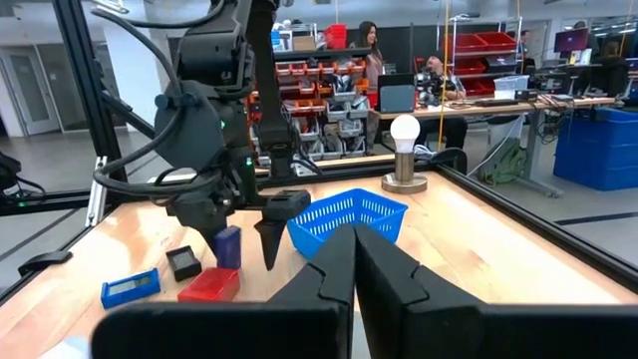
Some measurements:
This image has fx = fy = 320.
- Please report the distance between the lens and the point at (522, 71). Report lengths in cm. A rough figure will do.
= 351
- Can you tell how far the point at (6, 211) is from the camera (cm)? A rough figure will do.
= 68
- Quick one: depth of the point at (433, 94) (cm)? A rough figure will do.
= 257
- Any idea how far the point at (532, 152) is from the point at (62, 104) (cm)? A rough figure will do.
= 553
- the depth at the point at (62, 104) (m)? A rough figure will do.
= 4.31
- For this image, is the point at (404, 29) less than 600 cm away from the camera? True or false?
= True.
